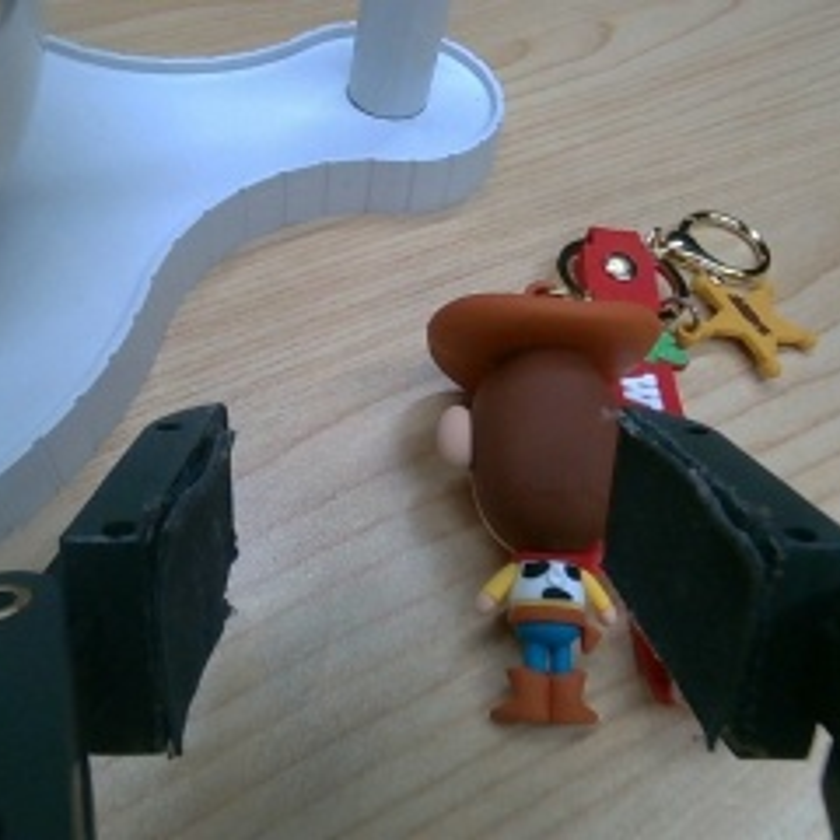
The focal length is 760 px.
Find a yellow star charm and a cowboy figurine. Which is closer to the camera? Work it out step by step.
Yellow star charm: at (743, 320), depth ≈ 16.9 cm
Cowboy figurine: at (537, 351), depth ≈ 13.0 cm
Depths: 13.0 < 16.9
Closer: cowboy figurine
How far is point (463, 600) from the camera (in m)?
0.130
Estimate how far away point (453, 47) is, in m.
0.199
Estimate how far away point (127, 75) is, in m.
0.181
